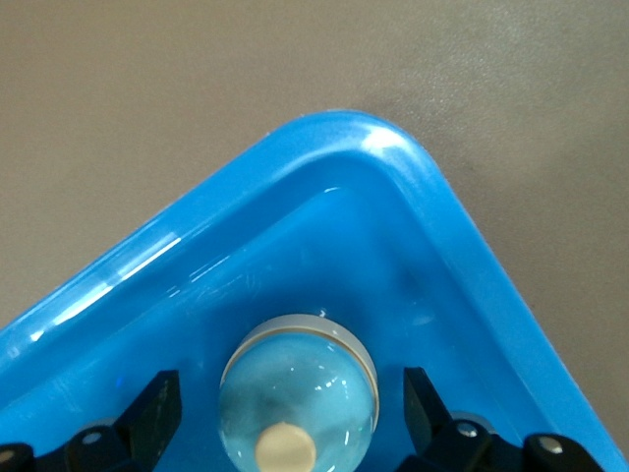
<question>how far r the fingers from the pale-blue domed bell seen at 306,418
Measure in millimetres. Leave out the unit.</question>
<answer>42</answer>
